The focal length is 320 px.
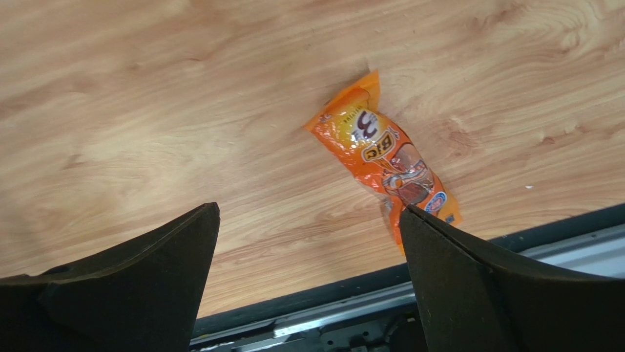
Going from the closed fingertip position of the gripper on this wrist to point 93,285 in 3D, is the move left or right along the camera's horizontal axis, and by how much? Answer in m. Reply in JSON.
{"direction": "left", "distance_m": 0.045}

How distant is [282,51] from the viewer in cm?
26.6

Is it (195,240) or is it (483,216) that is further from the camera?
(483,216)

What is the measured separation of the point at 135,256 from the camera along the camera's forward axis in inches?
3.40

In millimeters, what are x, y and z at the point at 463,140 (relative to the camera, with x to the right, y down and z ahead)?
(141, -32, 286)

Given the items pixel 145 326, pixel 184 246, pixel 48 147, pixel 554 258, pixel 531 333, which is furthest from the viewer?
pixel 554 258

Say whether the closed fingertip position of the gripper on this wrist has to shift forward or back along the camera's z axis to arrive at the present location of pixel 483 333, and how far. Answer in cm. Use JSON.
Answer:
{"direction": "back", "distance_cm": 7.2}

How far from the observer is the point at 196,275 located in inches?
4.86

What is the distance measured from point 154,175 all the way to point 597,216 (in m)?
0.442

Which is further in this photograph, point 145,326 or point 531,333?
point 145,326

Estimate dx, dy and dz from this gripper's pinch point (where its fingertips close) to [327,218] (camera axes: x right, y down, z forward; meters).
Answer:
(0.020, 0.026, 0.161)

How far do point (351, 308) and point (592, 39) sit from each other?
0.330 m

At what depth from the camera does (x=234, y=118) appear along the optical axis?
28.3 cm

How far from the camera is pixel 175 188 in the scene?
30.3 centimetres

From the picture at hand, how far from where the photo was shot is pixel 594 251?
316mm

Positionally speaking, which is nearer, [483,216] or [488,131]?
[488,131]

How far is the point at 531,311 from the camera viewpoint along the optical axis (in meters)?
0.060

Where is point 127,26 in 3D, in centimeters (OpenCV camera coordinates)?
(-15.2, -12.5, 26.1)

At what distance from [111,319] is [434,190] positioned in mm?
249

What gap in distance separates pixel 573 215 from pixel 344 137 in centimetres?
24.9

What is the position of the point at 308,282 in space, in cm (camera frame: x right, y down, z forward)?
(0.0, 11.3, 33.2)

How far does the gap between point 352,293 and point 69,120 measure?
327 mm

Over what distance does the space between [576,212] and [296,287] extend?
0.290 metres

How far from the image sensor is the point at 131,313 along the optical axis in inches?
3.13

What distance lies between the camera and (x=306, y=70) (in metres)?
0.270

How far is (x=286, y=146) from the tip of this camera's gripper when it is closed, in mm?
148

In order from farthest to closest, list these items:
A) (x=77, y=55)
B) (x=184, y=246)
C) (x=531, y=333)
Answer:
(x=77, y=55)
(x=184, y=246)
(x=531, y=333)
